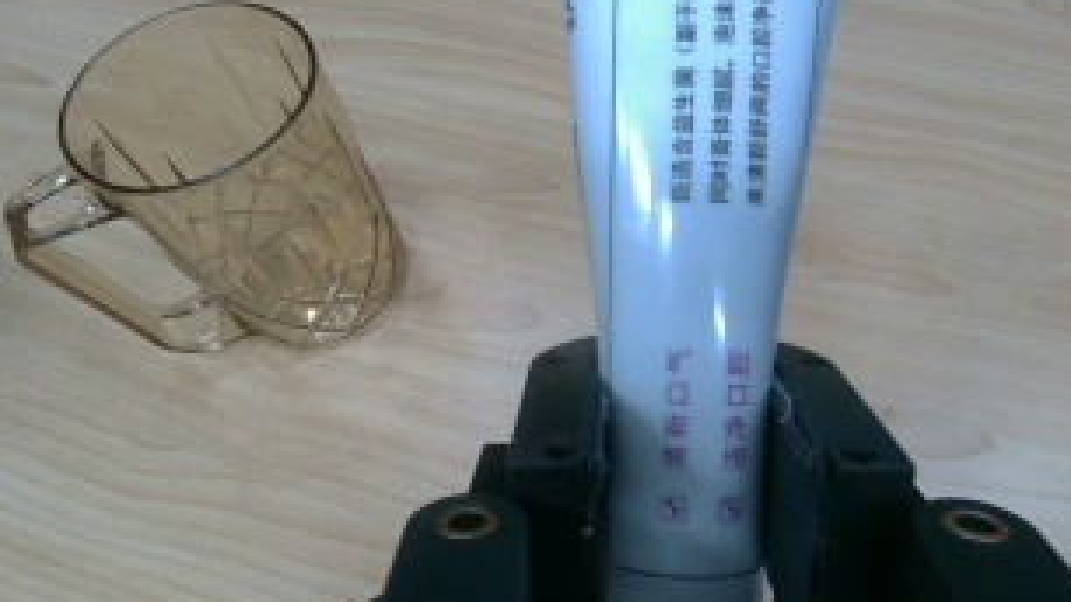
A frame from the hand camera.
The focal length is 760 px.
Suppose someone mistakenly exchanged the positions of the cup and the tube. Would the cup end up on the left or right of the tube from this camera's view?

Right.

To focus on the tube instead of the cup, should a photographer set the lens nearer or farther?

Nearer.

After a quarter turn to the right, which edge would the cup be closer to, the top or bottom?

Top.

In normalised coordinates running from -1 at the right edge to +1 at the left edge, is the tube's horizontal coordinate positive or negative?

Negative.

